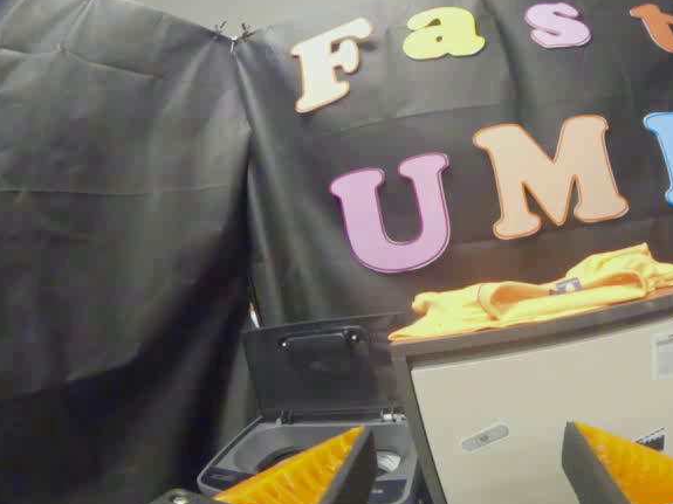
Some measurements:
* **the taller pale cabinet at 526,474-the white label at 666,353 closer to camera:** the white label
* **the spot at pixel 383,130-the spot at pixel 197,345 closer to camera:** the spot at pixel 197,345
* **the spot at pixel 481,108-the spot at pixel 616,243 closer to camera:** the spot at pixel 616,243
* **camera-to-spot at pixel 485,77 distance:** 85.1 centimetres
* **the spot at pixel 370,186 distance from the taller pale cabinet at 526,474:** 79.2 centimetres
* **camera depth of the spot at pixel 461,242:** 85.6 centimetres
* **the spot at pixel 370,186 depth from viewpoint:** 94.8 centimetres
